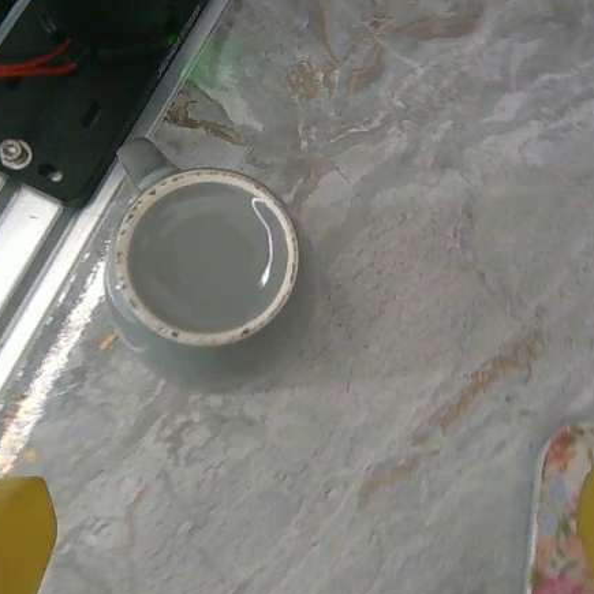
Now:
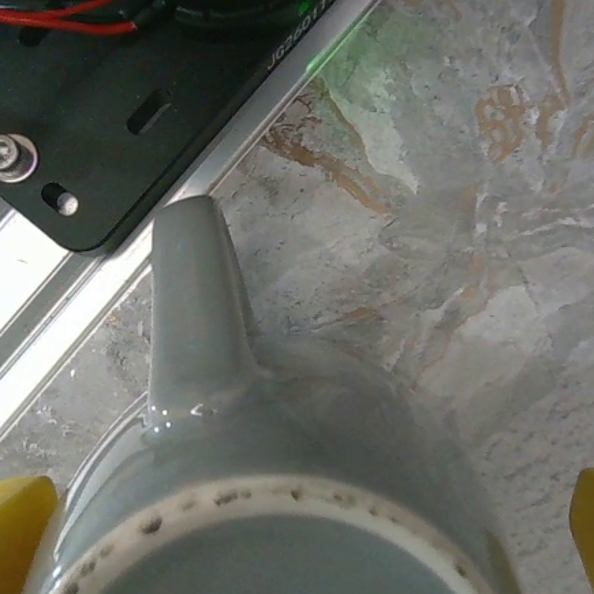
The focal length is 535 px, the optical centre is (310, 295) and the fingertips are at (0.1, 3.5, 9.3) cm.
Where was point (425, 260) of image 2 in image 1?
[276, 167]
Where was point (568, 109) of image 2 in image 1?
[339, 69]
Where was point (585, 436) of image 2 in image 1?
[391, 246]
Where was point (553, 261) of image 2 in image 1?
[350, 153]
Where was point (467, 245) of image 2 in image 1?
[298, 154]
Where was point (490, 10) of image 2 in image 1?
[282, 21]
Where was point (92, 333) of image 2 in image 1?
[85, 253]
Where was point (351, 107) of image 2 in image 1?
[213, 90]
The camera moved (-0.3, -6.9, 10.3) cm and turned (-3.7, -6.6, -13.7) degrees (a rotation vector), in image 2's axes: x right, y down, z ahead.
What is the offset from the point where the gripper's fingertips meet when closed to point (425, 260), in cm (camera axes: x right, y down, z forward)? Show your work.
Match in image 1: (276, 167)
Lens distortion: small
Without the rotation = (276, 167) rotated by (3.7, 6.6, 13.7) degrees = (373, 133)
Disparity in y = 133 − 260 = -127 px
Pixels from centre = 133 − 295 = -162 px
Depth = (focal length × move down − pixels from centre × move ahead) ÷ disparity = (535 × (-6.9) − (-162) × 10.3) ÷ (-127) = (-3691.5 − (-1668.6)) ÷ (-127) = -2022.9 ÷ (-127) = 15.9 cm
Right of the camera = (x − centre x) × depth ÷ focal length = (425 − 310) × 15.9 ÷ 535 = 3.4 cm
Down from the camera = (y − centre y) × depth ÷ focal length = (260 − 295) × 15.9 ÷ 535 = -1.0 cm
From the fingertips = (right, down, depth) − fingertips = (3.4, -1.0, 15.9) − (0.1, 3.5, 9.3) = (3.3, -4.5, 6.6) cm
Between the fingers? no
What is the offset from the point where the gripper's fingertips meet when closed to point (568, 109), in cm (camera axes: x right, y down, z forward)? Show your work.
Match in image 1: (339, 69)
Lens distortion: small
Without the rotation = (339, 69) rotated by (3.7, 6.6, 13.7) degrees = (463, 44)
Disparity in x = 463 − 568 = -105 px
Pixels from centre = 463 − 310 = 153 px
Depth = (focal length × move right − pixels from centre × move ahead) ÷ disparity = (535 × (-0.3) − 153 × 10.3) ÷ (-105) = (-160.5 − 1575.9) ÷ (-105) = -1736.4 ÷ (-105) = 16.5 cm
Right of the camera = (x − centre x) × depth ÷ focal length = (568 − 310) × 16.5 ÷ 535 = 8.0 cm
Down from the camera = (y − centre y) × depth ÷ focal length = (109 − 295) × 16.5 ÷ 535 = -5.7 cm
From the fingertips = (right, down, depth) − fingertips = (8.0, -5.7, 16.5) − (0.1, 3.5, 9.3) = (7.9, -9.2, 7.2) cm
Between the fingers? no
